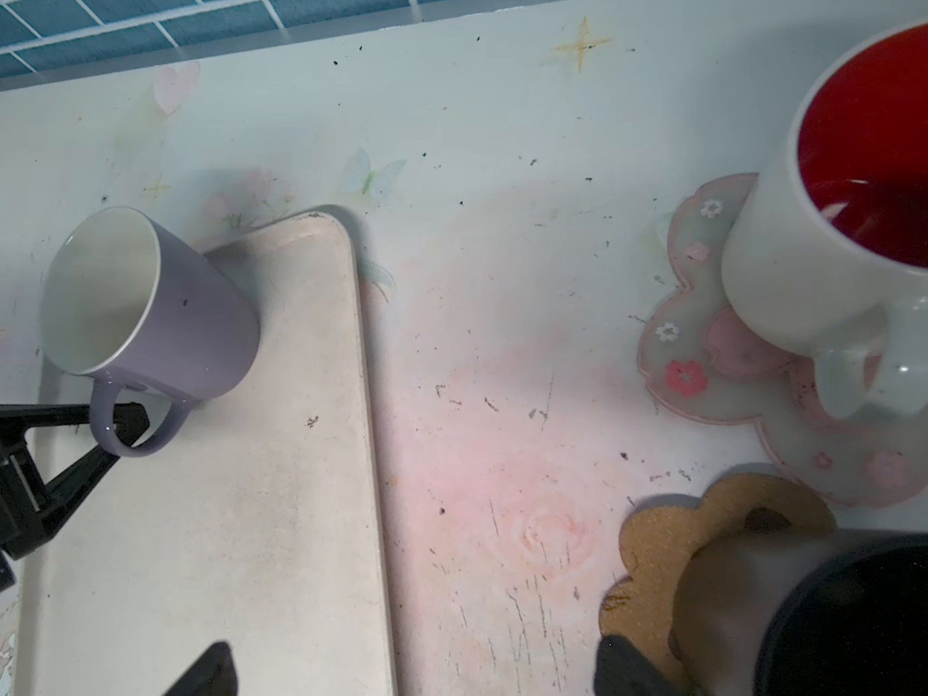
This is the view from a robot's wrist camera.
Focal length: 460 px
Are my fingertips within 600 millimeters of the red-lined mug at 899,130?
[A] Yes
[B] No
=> A
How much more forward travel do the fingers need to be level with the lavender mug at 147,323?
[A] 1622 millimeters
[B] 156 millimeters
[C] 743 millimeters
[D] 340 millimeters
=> B
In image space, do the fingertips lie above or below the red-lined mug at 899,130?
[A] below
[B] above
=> A
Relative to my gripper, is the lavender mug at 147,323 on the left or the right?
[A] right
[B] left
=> B
